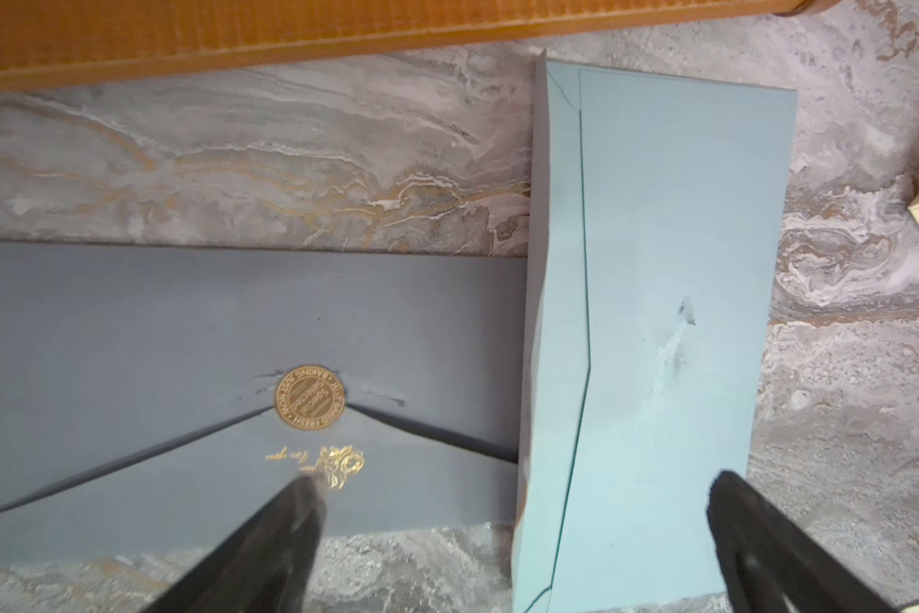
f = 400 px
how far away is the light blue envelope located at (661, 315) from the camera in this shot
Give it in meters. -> Its depth is about 0.173 meters.
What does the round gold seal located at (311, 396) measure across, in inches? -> Something like 1.0 inches.
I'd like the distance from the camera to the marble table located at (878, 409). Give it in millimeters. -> 203 millimeters, roughly.
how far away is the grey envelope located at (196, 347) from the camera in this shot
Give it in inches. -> 5.7 inches, roughly.
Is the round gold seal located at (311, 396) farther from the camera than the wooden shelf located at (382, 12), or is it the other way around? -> I think the round gold seal.
